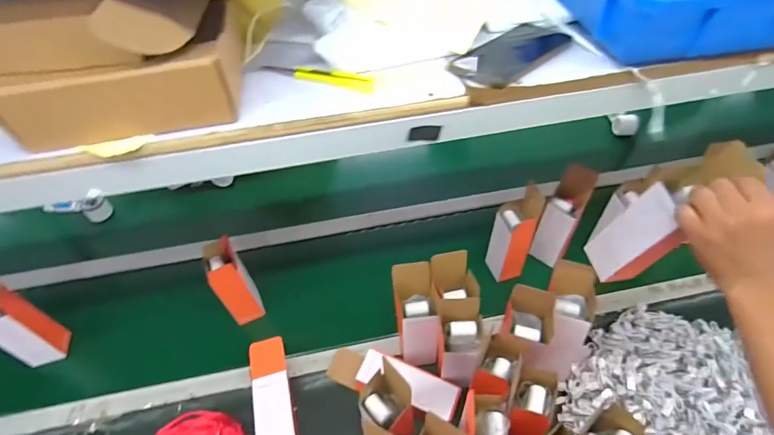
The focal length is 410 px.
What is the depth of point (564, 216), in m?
0.841
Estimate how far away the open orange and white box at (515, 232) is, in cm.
85.0
